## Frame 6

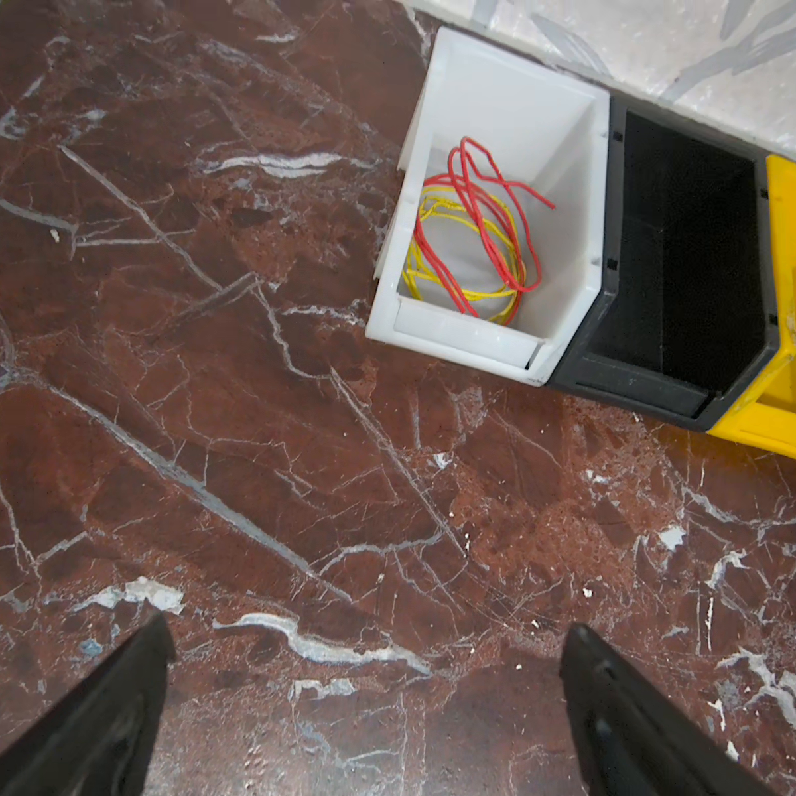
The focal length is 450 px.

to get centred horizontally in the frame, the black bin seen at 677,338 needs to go left.
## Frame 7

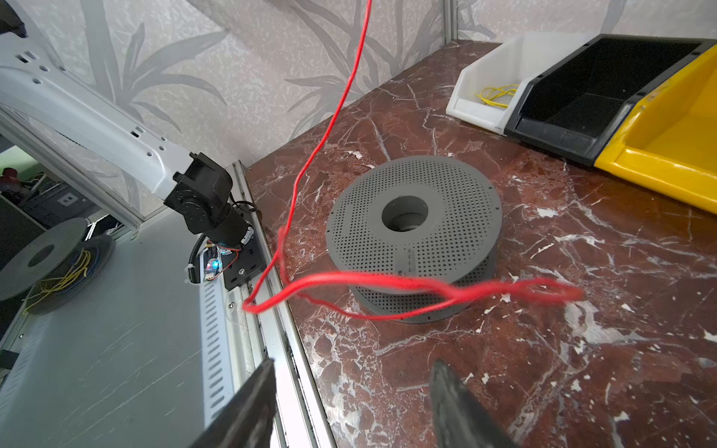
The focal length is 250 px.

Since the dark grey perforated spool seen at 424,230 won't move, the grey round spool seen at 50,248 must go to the right in the image to meet it.
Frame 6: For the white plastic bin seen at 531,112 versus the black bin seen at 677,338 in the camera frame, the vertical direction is up.
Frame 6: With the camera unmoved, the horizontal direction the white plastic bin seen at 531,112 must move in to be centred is left.
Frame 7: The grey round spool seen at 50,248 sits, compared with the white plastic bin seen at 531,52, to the left in the photo.
